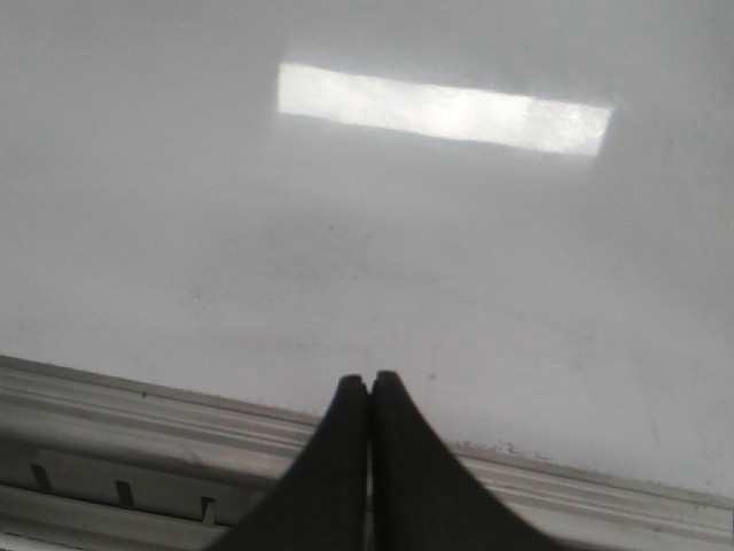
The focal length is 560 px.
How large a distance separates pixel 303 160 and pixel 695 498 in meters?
0.16

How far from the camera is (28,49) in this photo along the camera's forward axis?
0.19m

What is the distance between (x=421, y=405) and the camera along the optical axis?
0.566 ft

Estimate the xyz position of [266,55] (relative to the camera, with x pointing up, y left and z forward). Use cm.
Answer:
(7.1, 3.6, 19.3)

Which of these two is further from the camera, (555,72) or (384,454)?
(555,72)

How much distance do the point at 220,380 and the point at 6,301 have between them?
68mm

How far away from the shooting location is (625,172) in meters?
0.20

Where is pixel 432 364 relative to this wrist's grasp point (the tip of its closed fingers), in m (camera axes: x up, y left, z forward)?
(0.000, -0.019, 0.062)

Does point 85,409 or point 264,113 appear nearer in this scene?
point 85,409

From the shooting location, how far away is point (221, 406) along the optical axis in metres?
0.17

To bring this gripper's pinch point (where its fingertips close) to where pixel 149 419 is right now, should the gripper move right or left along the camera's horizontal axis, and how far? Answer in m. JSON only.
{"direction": "left", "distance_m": 0.064}

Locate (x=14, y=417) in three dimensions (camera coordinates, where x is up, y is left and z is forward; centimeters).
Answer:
(-4.3, 10.1, 16.0)

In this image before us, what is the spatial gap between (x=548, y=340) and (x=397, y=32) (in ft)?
0.39

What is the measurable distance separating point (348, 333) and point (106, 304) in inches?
2.98

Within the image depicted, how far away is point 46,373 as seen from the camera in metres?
0.17

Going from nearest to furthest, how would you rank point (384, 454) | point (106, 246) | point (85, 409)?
point (384, 454)
point (85, 409)
point (106, 246)

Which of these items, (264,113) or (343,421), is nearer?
(343,421)

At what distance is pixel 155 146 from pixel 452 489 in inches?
6.27

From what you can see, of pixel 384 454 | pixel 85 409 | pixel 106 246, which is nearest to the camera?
pixel 384 454

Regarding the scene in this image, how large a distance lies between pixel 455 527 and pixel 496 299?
0.432ft

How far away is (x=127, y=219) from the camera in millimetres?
186

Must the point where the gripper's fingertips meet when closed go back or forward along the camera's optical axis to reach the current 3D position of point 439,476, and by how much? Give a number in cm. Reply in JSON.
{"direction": "back", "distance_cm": 4.1}

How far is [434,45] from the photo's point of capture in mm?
198

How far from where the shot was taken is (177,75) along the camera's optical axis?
0.626ft

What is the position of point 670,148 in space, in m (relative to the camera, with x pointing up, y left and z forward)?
(0.041, -0.107, 0.202)

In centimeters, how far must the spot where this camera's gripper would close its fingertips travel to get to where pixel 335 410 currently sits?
2.3

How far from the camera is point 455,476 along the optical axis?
0.08 m
